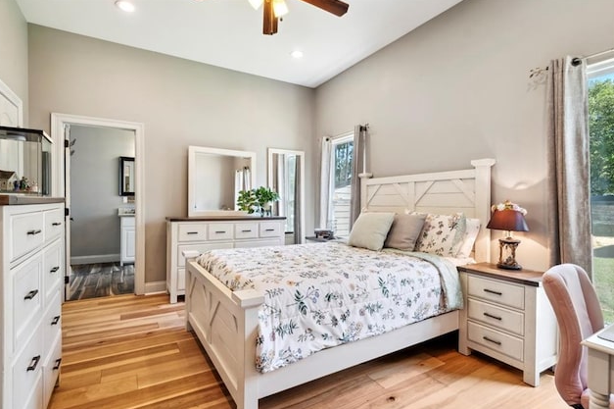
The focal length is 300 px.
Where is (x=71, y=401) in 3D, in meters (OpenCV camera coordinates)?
(-1.38, 1.15, 1.76)

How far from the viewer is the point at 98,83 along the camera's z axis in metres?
3.60

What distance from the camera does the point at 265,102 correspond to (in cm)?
469

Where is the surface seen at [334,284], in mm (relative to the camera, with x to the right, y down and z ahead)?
(165, 485, 1820)

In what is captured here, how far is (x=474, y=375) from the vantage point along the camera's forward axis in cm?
208

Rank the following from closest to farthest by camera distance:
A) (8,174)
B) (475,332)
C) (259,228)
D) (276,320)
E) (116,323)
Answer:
(276,320)
(8,174)
(475,332)
(116,323)
(259,228)

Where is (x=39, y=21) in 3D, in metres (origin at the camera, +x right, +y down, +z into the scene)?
(-2.85, -1.95, 3.22)

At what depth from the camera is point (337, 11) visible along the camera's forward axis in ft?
7.75

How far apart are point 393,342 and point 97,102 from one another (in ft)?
13.4

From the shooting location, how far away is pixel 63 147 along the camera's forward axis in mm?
3448

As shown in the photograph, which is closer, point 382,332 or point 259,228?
point 382,332

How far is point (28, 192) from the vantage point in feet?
6.60

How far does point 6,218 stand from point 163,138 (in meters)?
3.17

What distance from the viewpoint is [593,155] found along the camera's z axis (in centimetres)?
213

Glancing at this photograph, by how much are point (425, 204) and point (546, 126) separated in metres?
1.24

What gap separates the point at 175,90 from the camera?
13.2ft

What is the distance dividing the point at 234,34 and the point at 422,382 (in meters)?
3.78

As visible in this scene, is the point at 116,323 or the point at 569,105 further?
the point at 116,323

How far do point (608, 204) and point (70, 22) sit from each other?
514 centimetres

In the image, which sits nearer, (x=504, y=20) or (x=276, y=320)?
(x=276, y=320)

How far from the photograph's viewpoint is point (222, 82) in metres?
4.34

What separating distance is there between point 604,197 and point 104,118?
4.85 m

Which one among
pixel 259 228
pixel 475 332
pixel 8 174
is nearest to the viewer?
pixel 8 174
